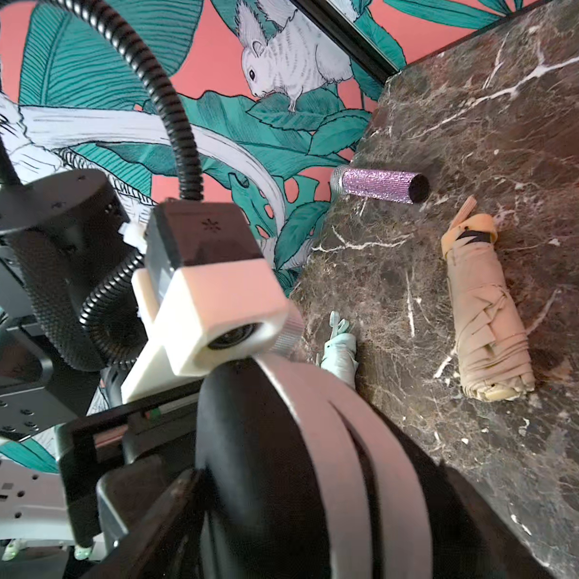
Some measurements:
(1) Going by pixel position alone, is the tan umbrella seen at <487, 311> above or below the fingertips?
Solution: Above.
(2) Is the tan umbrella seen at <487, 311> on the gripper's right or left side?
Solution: Right.
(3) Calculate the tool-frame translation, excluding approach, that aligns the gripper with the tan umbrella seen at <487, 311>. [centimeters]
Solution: Right 13.7 centimeters, down 3.9 centimeters.
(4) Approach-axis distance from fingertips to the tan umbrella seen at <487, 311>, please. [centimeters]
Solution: 17.1 centimeters.
